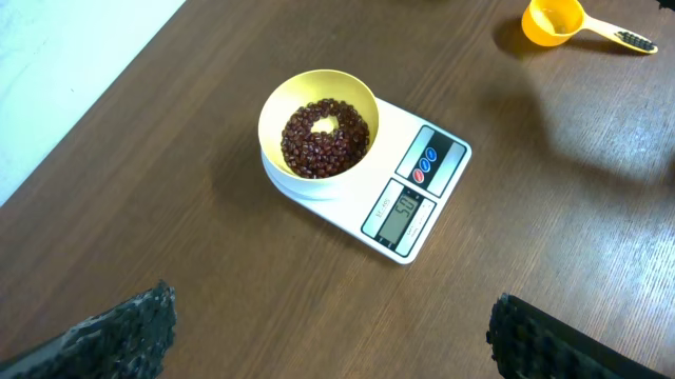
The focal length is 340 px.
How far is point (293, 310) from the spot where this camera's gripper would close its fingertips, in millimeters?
282

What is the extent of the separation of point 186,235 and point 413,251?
26.1 cm

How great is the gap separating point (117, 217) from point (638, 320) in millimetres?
570

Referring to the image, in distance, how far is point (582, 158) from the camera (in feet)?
1.225

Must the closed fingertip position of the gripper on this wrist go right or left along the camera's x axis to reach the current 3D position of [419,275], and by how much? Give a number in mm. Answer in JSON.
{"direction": "right", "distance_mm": 85}

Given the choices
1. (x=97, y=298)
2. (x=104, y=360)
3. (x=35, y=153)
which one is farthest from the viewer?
(x=35, y=153)

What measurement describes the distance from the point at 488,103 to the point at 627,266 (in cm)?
22.0

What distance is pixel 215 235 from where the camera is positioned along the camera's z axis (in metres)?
0.396

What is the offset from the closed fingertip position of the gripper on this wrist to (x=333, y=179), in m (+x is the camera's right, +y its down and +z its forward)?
(-0.003, -0.044, 0.221)

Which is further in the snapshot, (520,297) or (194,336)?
(194,336)

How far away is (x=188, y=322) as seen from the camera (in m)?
0.367

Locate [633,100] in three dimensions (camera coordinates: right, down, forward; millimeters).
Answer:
(337, -103, 387)

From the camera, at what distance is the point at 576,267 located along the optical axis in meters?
0.339

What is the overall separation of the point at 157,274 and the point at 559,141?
0.480m

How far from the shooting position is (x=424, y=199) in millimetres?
362

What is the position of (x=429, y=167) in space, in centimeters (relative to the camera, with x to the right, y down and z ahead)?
(9.9, -2.4, 37.1)

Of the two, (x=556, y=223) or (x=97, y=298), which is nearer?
(x=556, y=223)

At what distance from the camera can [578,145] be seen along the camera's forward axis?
378 mm

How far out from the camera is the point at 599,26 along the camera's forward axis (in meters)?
0.395

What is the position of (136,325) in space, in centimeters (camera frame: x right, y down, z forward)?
(-4.6, 3.1, 7.8)

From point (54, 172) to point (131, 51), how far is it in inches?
7.81

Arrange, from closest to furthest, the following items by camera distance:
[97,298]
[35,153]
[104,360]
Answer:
[104,360] → [97,298] → [35,153]

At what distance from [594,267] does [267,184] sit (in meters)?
0.357

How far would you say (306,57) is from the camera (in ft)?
1.517

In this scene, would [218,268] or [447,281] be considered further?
[218,268]

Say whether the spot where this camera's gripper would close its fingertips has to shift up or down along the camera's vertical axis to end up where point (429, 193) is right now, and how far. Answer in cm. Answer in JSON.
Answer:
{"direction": "up", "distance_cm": 3.1}

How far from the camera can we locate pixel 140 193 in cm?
42.6
